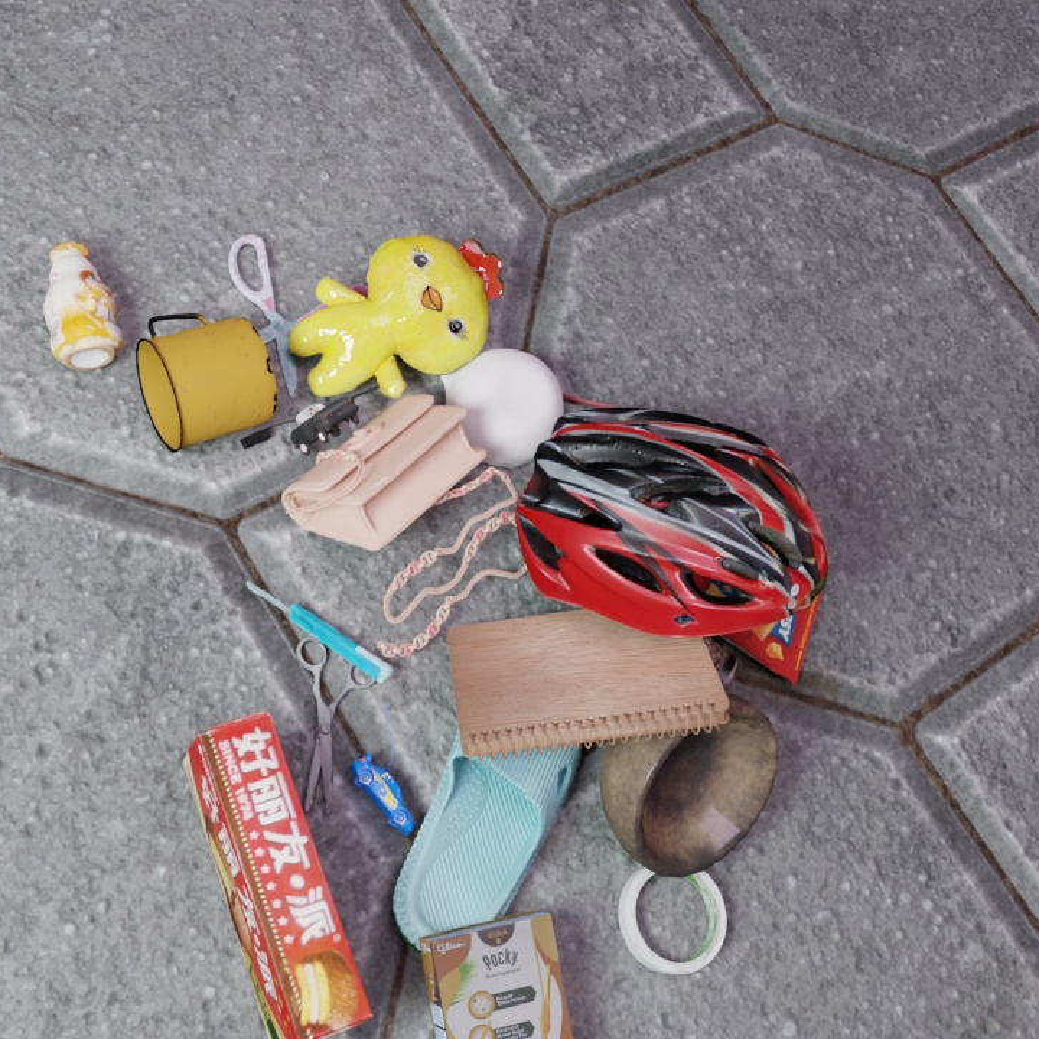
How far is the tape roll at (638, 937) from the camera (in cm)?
112.6
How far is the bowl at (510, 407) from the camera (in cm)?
123.6
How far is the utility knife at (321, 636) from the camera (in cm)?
113.0
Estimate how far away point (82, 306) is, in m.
1.132
